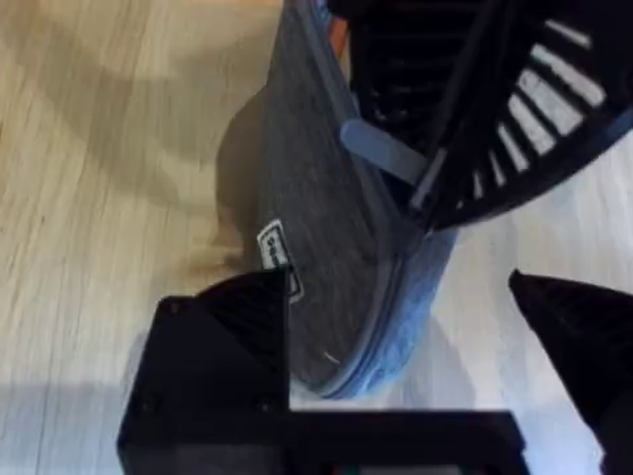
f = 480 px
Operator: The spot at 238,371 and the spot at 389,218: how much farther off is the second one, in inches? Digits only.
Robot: 1.6
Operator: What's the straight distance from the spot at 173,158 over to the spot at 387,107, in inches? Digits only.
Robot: 6.1
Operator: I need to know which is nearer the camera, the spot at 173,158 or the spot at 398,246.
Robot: spot at 398,246
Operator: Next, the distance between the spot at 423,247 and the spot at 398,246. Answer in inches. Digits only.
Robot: 0.3
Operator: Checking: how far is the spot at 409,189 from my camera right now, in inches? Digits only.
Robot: 5.7
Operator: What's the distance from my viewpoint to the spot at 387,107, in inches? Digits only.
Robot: 5.5
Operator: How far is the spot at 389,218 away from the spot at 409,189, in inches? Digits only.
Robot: 0.5
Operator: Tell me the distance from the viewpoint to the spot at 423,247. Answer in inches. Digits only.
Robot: 6.1
